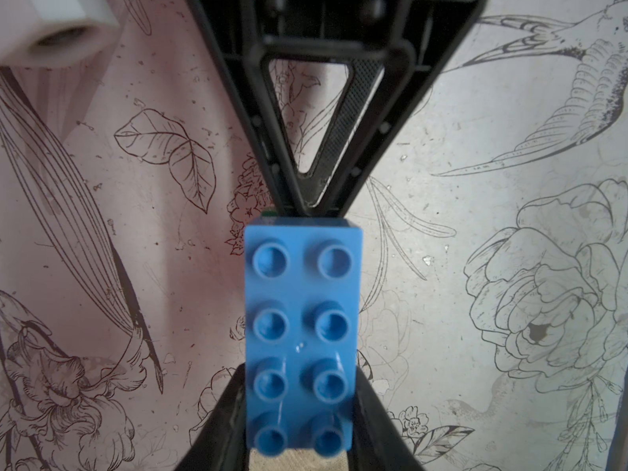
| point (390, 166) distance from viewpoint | 16.9 cm. |
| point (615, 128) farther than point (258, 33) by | 11.9 cm. |
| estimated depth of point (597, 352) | 20.7 cm. |
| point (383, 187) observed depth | 17.0 cm. |
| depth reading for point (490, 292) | 19.1 cm. |
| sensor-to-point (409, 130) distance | 16.6 cm. |
